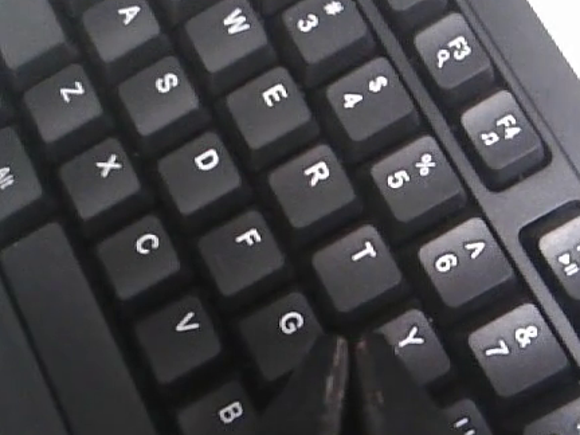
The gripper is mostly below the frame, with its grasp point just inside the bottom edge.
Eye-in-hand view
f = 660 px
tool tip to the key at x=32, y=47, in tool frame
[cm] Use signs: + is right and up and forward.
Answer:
[-6.8, 6.0, 5.0]
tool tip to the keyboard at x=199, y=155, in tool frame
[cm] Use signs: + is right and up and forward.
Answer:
[-3.0, 4.1, 3.4]
